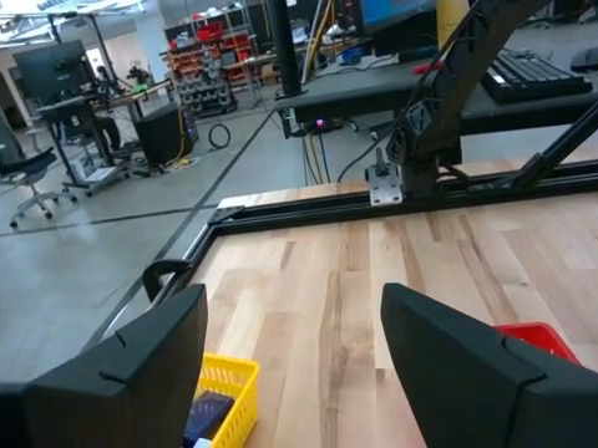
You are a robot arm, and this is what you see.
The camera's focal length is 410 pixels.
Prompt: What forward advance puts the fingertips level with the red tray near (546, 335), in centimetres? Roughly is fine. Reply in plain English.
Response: Depth-wise, along the approach, the red tray near (546, 335) lies in front of the fingers by 17 cm.

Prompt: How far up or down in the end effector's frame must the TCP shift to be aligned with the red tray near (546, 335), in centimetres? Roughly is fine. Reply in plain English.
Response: The up/down offset of the red tray near (546, 335) from the tool axis, in the tool frame, is 13 cm down.

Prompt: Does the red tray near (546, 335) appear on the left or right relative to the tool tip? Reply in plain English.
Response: With the gripper as reference, the red tray near (546, 335) sits to the right.

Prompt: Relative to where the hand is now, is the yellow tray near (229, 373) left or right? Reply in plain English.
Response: To reach the yellow tray near (229, 373), the hand has to go left.

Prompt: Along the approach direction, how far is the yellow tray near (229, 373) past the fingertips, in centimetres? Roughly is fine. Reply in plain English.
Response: Only counting the approach direction, the yellow tray near (229, 373) is forward of the fingertip plane by 21 cm.

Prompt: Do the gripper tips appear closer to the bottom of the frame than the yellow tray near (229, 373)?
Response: No.

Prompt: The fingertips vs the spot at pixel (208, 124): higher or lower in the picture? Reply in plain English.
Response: In the picture, the fingertips appear lower than the spot at pixel (208, 124).

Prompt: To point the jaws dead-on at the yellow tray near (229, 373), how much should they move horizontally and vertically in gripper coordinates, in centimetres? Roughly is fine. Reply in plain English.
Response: To center the yellow tray near (229, 373) on the tool axis, the gripper moves 4 cm to the left and 20 cm down.

